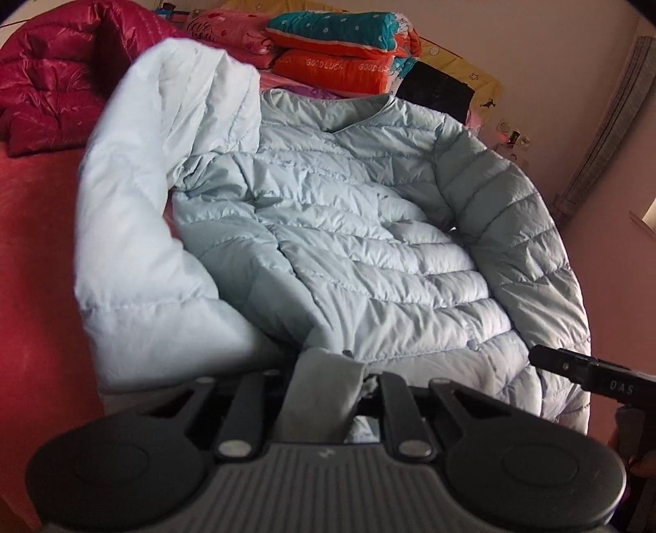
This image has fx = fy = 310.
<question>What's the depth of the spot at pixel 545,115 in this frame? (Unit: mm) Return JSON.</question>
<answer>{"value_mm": 1333}</answer>
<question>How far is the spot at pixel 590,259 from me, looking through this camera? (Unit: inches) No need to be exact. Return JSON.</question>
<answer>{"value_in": 46}</answer>
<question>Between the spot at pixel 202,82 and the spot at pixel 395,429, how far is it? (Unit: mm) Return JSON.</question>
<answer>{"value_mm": 319}</answer>
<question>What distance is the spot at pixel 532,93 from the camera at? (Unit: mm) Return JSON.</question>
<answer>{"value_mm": 1292}</answer>
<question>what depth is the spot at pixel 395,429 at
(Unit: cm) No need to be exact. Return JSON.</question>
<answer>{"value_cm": 7}</answer>
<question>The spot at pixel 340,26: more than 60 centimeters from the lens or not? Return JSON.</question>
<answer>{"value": true}</answer>
